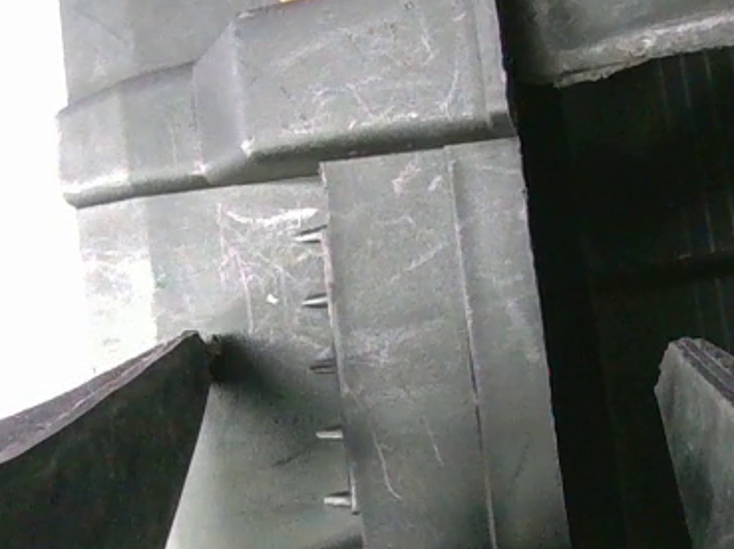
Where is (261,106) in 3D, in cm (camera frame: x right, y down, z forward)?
(-1.9, -3.2, 15.0)

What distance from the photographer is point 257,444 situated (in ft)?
0.513

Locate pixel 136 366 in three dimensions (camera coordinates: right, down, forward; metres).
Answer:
(-0.035, 0.014, 0.127)

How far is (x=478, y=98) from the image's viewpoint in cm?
13.4

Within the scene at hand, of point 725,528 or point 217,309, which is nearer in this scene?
point 725,528

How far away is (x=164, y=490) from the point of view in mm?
131

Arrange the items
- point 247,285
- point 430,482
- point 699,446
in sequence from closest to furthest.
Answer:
point 699,446 → point 430,482 → point 247,285

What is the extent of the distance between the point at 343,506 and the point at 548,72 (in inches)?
3.47

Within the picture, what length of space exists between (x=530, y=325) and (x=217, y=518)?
0.073m

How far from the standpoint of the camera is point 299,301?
156 mm

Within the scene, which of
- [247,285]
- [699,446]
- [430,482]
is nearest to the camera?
[699,446]

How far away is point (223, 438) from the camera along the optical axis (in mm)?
158

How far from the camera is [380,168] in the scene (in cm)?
14.6

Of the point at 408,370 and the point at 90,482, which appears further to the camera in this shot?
the point at 408,370

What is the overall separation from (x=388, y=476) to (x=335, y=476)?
14mm

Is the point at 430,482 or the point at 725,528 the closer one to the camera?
the point at 725,528

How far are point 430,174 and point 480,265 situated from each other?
0.064 feet

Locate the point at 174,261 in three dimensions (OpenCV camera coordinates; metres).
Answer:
(-0.039, -0.003, 0.166)

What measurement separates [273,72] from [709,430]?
10.0 cm

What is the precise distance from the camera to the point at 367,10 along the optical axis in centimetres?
14.4

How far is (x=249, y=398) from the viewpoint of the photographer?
158 mm

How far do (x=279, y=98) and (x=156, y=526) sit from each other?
0.077 m

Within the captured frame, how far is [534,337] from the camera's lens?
135 mm
